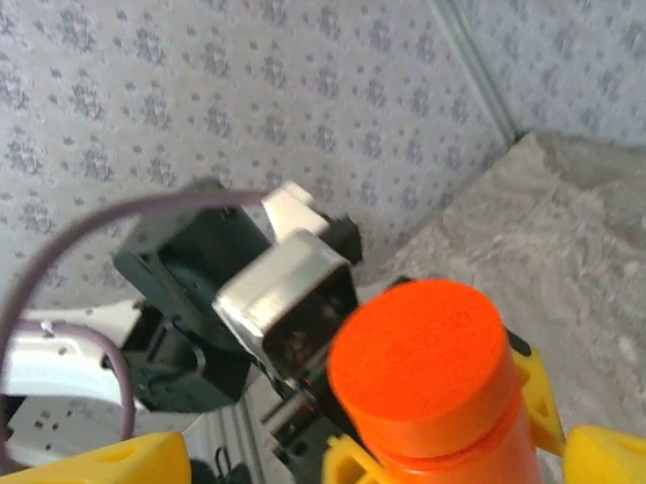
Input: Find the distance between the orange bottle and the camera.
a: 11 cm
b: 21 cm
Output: a
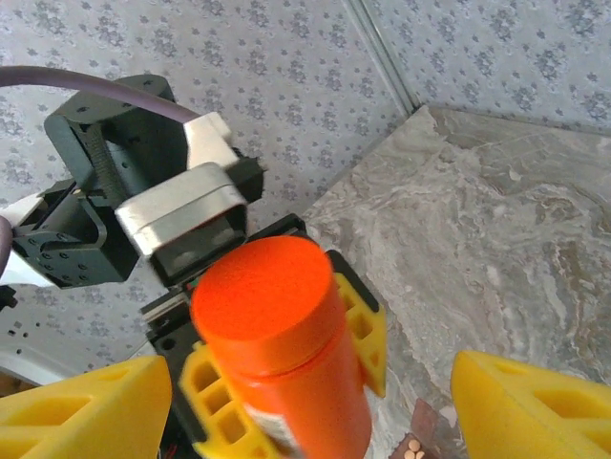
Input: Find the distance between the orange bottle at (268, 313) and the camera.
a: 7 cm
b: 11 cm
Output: b
